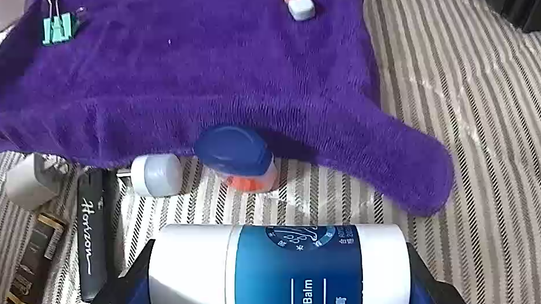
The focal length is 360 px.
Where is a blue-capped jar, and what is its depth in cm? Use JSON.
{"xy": [233, 151], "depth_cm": 15.6}
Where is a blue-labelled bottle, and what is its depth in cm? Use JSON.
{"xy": [313, 281], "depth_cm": 8.9}
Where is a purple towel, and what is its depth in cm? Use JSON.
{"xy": [188, 42], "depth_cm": 24.4}
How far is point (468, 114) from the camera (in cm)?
18.5
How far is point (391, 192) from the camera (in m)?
0.16
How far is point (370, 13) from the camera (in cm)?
24.1
